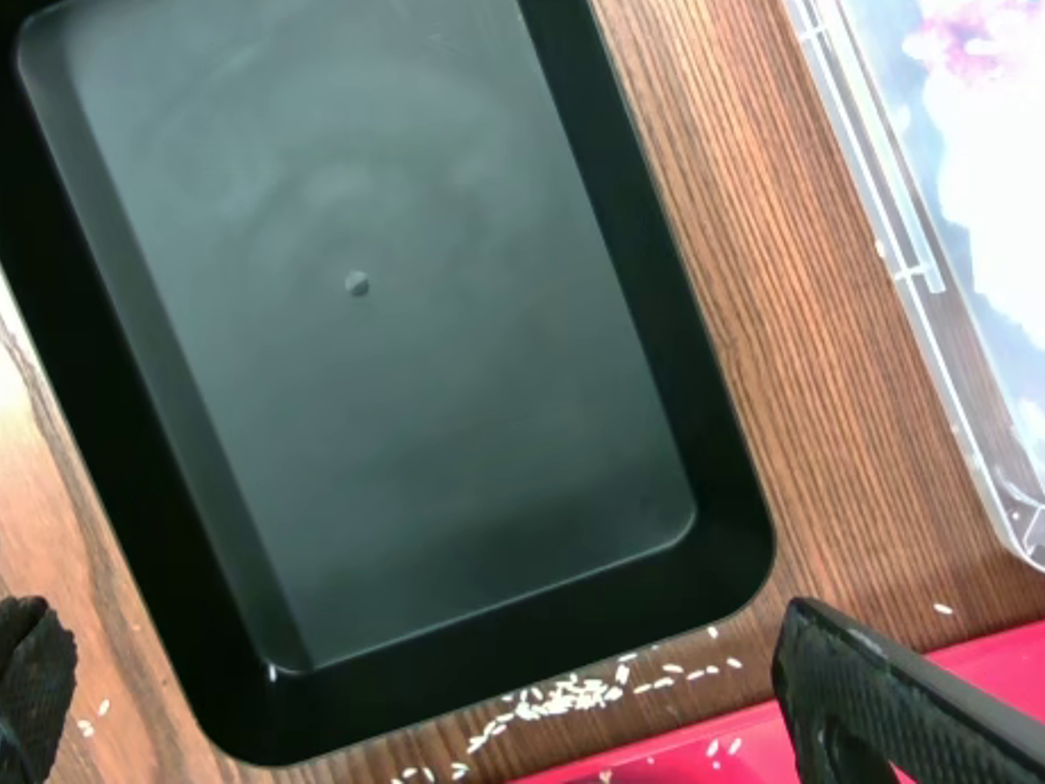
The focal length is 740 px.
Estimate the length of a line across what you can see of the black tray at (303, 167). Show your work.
Actual size ~ 19.2 cm
Opposite edges: (55, 385), (648, 173)
Size in pixels = sqrt((648 - 55)**2 + (385 - 173)**2) = 630 px
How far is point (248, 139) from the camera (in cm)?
25.0
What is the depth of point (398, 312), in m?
0.26
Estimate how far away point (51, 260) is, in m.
0.24
